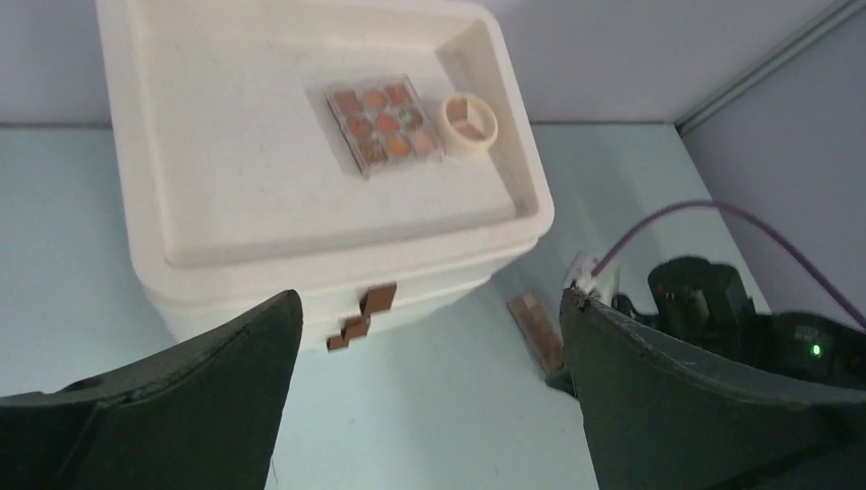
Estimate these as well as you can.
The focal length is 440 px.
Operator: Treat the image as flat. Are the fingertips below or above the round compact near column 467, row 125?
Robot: below
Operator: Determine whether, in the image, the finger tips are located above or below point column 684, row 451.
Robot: above
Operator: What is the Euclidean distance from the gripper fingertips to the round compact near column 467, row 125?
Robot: about 21.2 centimetres
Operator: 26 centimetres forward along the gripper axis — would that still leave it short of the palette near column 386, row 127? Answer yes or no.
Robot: no
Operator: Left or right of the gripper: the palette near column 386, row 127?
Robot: left
